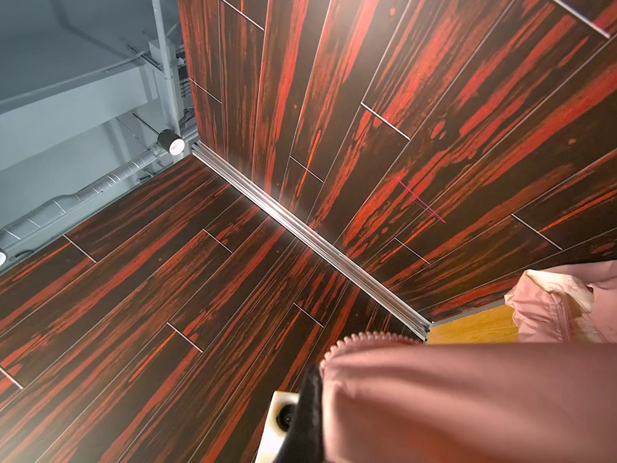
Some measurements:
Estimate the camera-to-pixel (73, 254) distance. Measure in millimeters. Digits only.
662
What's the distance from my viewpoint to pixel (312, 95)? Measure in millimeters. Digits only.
529
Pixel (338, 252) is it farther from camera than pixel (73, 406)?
yes
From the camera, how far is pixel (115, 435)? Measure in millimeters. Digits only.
539
